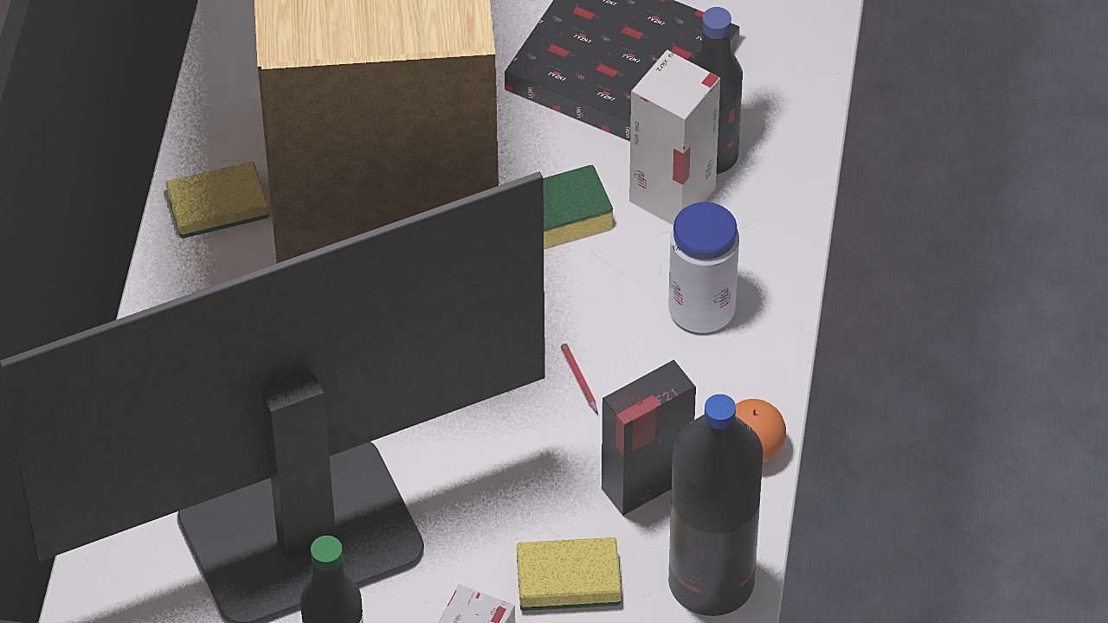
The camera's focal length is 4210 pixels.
**Question:** From this vantage point, how far off is the spot at (569, 103)?
**Answer:** Approximately 15.1 feet

**Question:** The spot at (614, 555) to the monitor at (283, 398), how far?
**Answer:** Approximately 1.3 feet

**Question:** How far into the scene is the box at (673, 137), counting from the camera?
**Answer:** Approximately 14.5 feet

**Question:** The sponge at (568, 574) and the spot at (615, 600): distance?
**Answer:** Approximately 0.2 feet

